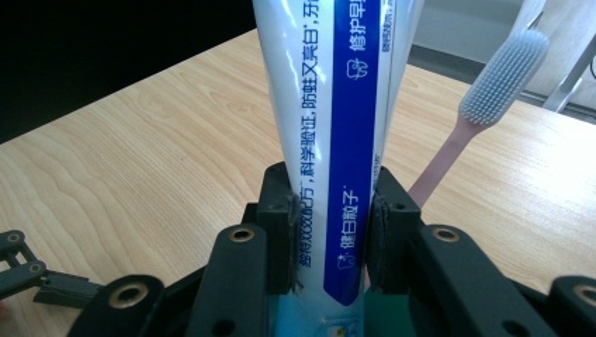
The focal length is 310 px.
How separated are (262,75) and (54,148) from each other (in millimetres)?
248

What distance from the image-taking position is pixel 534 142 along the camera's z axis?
282 mm

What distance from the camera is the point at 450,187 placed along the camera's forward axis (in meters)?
0.253

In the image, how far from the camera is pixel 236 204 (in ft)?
0.840

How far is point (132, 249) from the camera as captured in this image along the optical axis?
0.233 metres

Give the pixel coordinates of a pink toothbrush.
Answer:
(485, 106)

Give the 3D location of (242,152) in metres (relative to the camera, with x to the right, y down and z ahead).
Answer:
(-0.054, -0.015, 0.299)

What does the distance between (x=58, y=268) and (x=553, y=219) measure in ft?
1.216

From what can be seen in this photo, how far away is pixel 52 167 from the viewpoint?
0.304 m

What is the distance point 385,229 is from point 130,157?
0.300m

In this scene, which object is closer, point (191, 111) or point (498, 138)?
point (498, 138)

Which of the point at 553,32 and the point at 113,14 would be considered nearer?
the point at 113,14

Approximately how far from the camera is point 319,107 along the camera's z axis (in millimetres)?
74

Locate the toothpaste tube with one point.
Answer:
(338, 141)

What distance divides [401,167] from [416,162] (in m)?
0.016

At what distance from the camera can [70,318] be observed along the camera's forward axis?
0.658ft

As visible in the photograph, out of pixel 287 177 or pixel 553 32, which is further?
pixel 553 32

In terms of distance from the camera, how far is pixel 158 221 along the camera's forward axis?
0.819 feet

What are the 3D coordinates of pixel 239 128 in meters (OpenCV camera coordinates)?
(-0.061, -0.042, 0.326)
